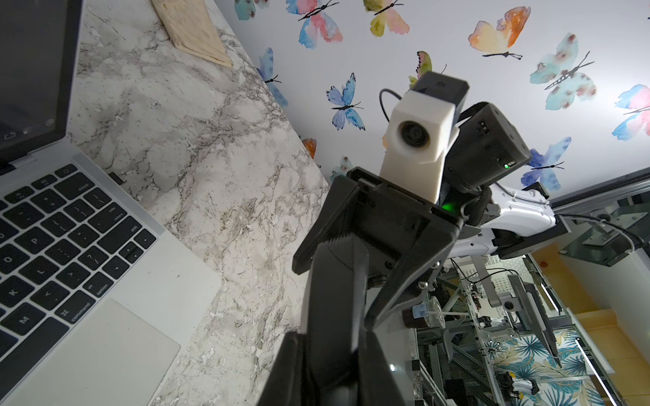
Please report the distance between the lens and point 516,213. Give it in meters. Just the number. 0.360
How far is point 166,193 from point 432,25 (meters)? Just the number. 0.643
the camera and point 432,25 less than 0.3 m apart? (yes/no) no
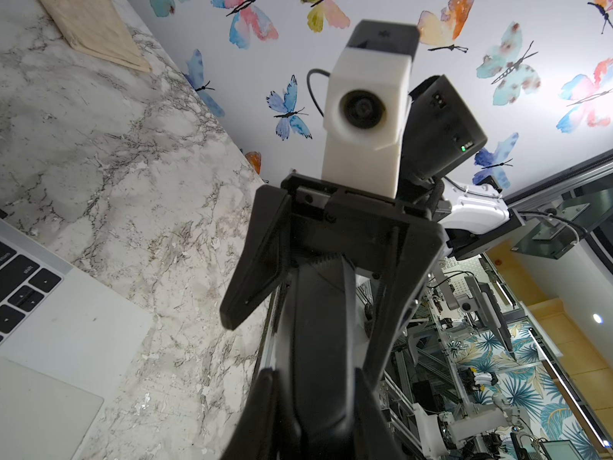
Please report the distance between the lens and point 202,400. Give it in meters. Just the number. 0.323
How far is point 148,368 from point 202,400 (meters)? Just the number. 0.082
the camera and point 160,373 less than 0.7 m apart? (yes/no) yes
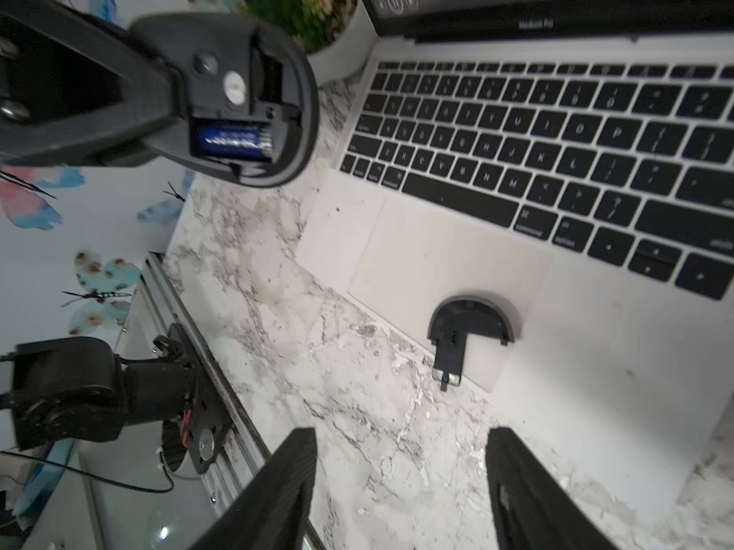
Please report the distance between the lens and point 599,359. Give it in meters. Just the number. 0.146
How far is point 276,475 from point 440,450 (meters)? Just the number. 0.157
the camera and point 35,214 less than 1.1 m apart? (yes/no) yes
